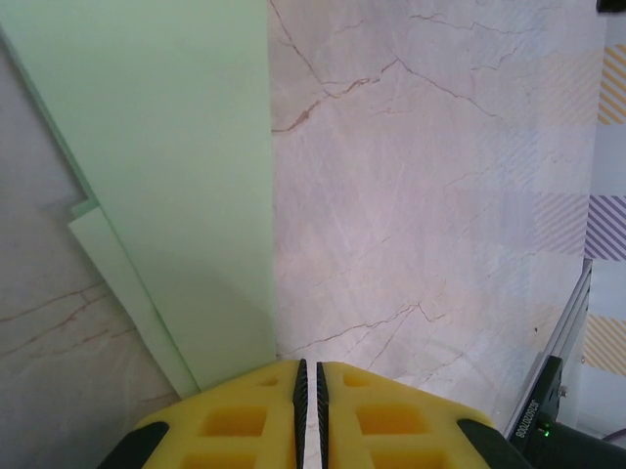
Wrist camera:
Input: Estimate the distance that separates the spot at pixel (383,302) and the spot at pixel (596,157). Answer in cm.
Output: 50.5
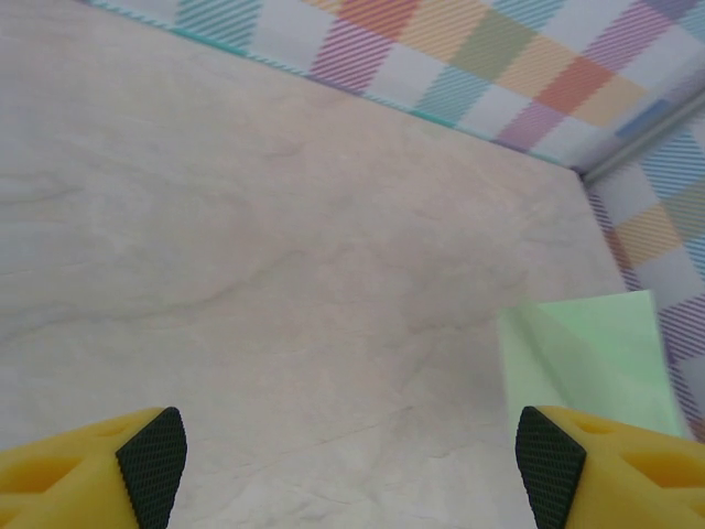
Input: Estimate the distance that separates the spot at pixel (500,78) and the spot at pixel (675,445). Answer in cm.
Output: 67.7
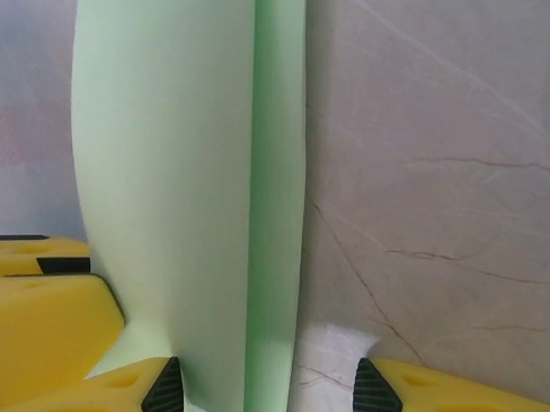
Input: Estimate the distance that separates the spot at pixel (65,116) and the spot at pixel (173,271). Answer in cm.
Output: 6.3
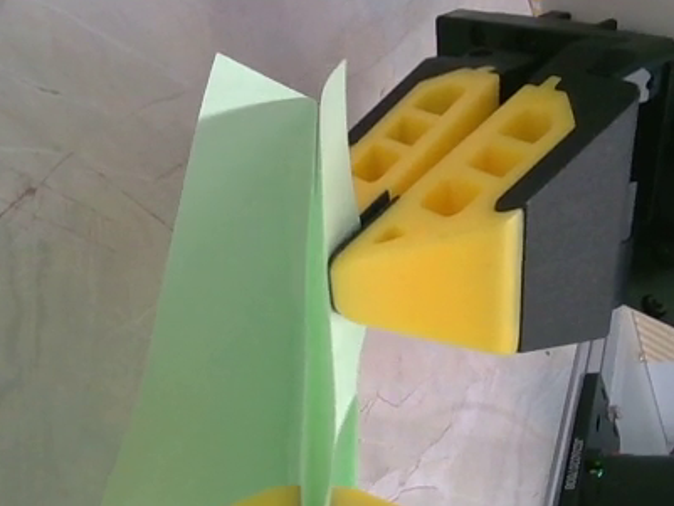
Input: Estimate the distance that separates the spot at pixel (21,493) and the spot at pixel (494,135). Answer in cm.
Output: 11.7
